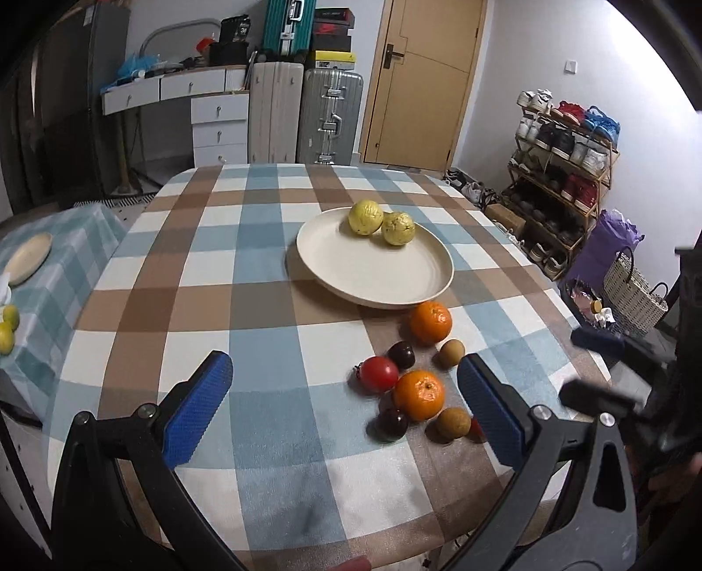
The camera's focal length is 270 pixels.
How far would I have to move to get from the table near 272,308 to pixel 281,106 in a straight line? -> It's about 171.0 centimetres.
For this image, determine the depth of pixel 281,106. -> I'd estimate 152.6 centimetres.
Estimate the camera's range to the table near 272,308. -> The table near 272,308 sits about 33.3 centimetres away.
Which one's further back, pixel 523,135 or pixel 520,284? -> Pixel 523,135 is further away.
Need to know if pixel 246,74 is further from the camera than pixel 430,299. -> Yes.
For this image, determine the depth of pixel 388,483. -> 19.0 centimetres.
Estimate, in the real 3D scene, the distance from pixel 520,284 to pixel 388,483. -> Around 44.3 centimetres.
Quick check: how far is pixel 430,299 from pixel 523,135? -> About 208.8 centimetres apart.
